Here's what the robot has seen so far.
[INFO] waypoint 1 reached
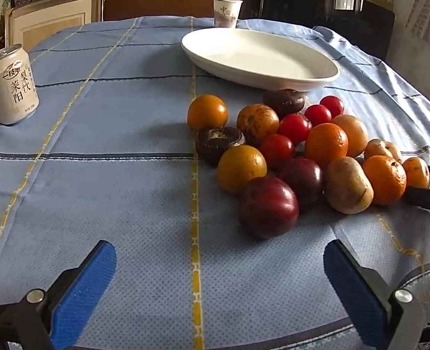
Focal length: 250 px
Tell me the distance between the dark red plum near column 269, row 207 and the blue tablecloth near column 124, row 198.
0.107 m
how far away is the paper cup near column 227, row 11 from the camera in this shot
0.519 m
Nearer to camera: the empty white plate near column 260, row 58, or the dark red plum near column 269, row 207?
The dark red plum
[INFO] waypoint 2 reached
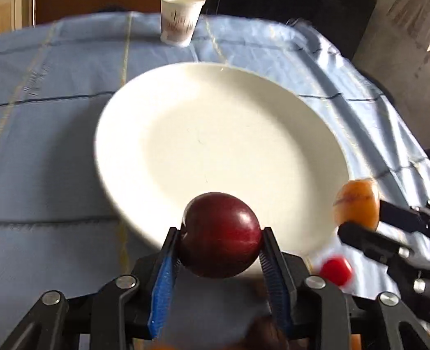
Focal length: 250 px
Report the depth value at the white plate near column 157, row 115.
0.264 m
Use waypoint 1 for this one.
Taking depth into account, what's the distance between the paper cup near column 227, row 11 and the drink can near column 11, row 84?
0.501 m
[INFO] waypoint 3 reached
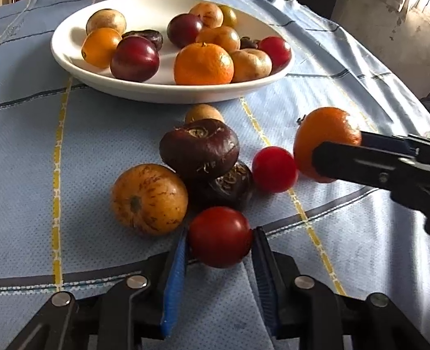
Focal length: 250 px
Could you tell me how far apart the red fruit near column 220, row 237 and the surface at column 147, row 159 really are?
0.083 m
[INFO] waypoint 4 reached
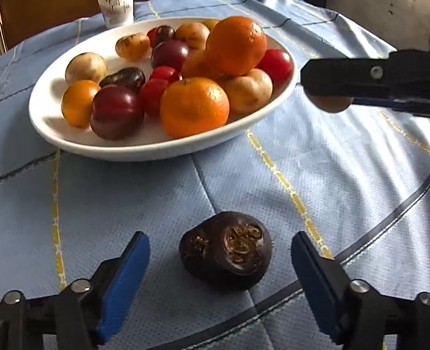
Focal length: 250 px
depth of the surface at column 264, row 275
0.132 m
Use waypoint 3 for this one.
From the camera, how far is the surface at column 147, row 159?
0.167 m
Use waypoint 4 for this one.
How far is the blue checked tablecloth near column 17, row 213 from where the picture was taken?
0.151 m
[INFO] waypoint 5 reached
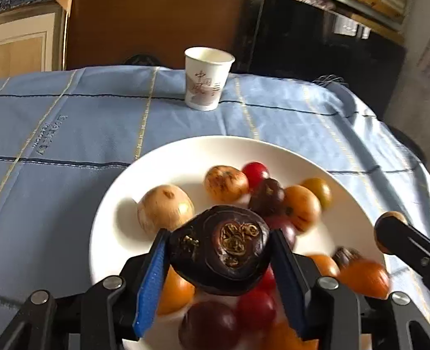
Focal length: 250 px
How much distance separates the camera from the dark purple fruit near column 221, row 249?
0.105 m
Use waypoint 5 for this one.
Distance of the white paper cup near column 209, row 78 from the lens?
0.345 m
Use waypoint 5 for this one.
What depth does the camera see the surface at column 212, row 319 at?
0.130 m
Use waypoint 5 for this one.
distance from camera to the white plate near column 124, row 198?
0.202 m
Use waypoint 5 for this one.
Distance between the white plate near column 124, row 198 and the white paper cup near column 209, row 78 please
0.222 m
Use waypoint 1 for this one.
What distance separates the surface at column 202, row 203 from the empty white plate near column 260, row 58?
0.337 m
